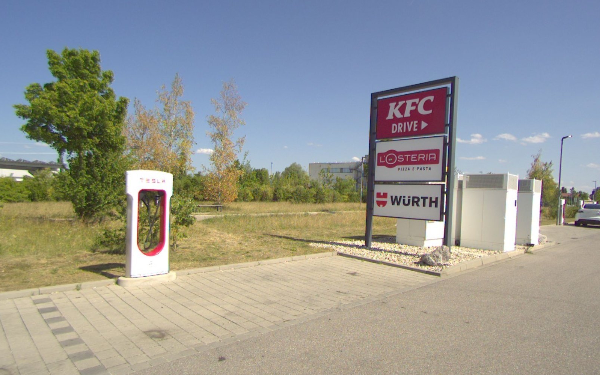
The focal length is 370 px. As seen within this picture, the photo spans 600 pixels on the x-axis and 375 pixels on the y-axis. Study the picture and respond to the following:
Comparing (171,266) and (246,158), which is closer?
(171,266)

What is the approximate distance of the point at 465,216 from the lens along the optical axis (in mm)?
11873

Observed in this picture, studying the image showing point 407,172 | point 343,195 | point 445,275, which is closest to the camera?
point 445,275

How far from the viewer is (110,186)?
1148cm

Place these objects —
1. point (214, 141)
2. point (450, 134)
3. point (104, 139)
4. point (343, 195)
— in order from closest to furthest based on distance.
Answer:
point (450, 134)
point (104, 139)
point (214, 141)
point (343, 195)

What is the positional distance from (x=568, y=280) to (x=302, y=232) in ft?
26.9

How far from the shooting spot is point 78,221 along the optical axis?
36.0ft

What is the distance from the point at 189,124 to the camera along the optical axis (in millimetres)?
27136

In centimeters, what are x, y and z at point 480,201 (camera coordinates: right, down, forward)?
(552, 43, 1160)

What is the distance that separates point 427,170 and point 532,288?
12.1 feet

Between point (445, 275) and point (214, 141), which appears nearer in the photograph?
point (445, 275)

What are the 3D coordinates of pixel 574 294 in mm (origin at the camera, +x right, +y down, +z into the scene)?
(4646, 1745, 6412)

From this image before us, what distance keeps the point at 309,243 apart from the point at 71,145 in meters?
7.37

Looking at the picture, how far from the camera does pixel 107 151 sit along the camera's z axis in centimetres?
1113

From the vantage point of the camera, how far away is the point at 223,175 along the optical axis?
26773 millimetres

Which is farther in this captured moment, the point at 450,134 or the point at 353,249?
the point at 353,249

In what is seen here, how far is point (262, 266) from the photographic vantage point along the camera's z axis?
7719 millimetres

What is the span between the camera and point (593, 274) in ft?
26.4

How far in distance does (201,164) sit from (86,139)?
16.4 m

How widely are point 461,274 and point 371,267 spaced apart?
6.17ft

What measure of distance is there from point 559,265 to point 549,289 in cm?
333

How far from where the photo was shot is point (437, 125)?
946 centimetres

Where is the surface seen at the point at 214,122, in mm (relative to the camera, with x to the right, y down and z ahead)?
(-6380, -4652, 27674)
